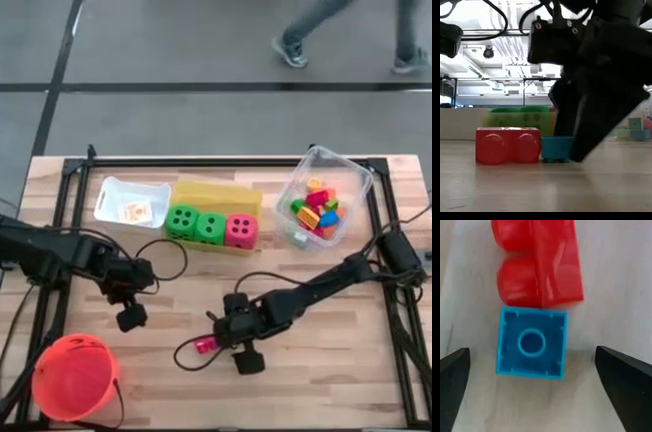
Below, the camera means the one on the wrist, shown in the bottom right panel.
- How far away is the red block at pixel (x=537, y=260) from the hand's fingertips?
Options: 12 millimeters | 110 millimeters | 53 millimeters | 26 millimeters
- 53 millimeters
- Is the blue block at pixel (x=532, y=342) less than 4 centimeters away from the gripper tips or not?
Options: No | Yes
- Yes
